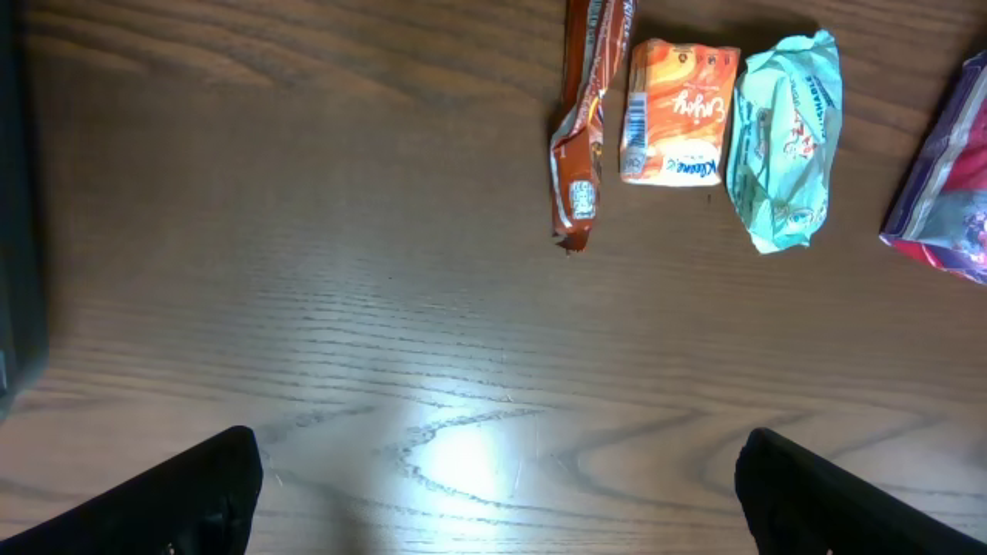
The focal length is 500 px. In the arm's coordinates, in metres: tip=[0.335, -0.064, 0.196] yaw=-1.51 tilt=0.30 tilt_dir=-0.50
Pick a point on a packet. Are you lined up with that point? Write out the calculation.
Packet: pixel (683, 74)
Spot straight below the gripper: (439, 266)
Error right in the image ≈ 0.124 m
Error up in the image ≈ 0.105 m
Image right, in the arm's axes = (cos(yaw), sin(yaw)) = (cos(-1.51), sin(-1.51)) = (0.061, -0.998)
Image up, in the arm's axes = (-sin(yaw), cos(yaw)) = (0.998, 0.061)
Move = error right × image right + error up × image up = 0.124 × (0.061, -0.998) + 0.105 × (0.998, 0.061) = (0.112, -0.117) m
New position = tip + move = (0.335, -0.064) + (0.112, -0.117) = (0.447, -0.181) m
Length of the move = √(0.112² + (-0.117)²) = 0.162 m
Lined up (within 0.02 m)? 0.162 ≥ 0.02, so no
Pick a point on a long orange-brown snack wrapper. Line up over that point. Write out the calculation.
Long orange-brown snack wrapper: pixel (597, 22)
Spot straight below the gripper: (439, 266)
Error right in the image ≈ 0.077 m
Error up in the image ≈ 0.128 m
Image right, in the arm's axes = (cos(yaw), sin(yaw)) = (cos(-1.51), sin(-1.51)) = (0.061, -0.998)
Image up, in the arm's axes = (-sin(yaw), cos(yaw)) = (0.998, 0.061)
Move = error right × image right + error up × image up = 0.077 × (0.061, -0.998) + 0.128 × (0.998, 0.061) = (0.132, -0.069) m
New position = tip + move = (0.335, -0.064) + (0.132, -0.069) = (0.467, -0.133) m
Length of the move = √(0.132² + (-0.069)²) = 0.149 m
Lined up before the move (within 0.02 m)? 0.149 ≥ 0.02, so no
